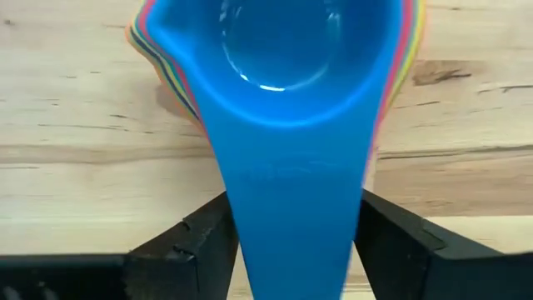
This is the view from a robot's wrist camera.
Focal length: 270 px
Query: Give the straight-line distance between the blue handle located at (296, 200) and the tool tip. (Unit: centimeters) A rough figure will do.
Result: around 3 cm
